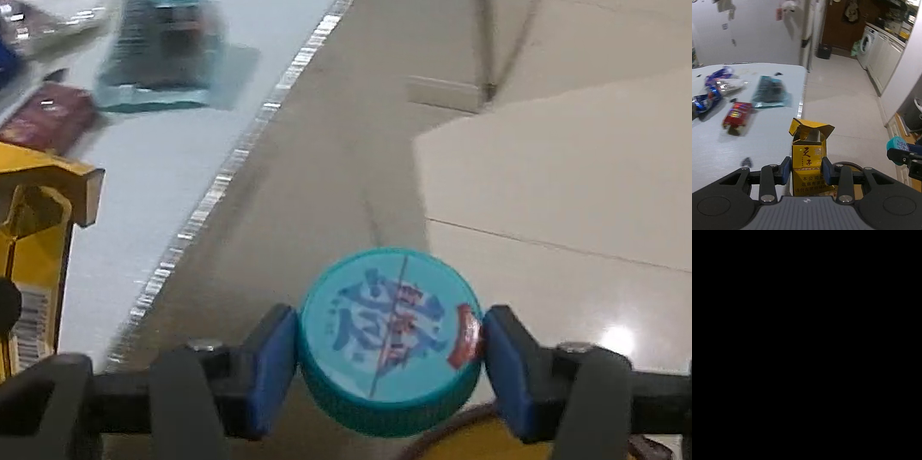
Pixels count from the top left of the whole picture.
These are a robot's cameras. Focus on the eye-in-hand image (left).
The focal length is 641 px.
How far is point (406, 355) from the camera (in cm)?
12.4
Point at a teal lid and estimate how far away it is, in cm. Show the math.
Location: (388, 331)
Edge pixels: (297, 343), (479, 343)
Size in pixels = 479 - 297 = 182 px
Actual size ≈ 3.7 cm
Depth = focal length · actual size / size in pixels = 641 · 3.7 / 182 = 13.0 cm
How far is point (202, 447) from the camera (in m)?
0.07
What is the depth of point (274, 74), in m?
0.41
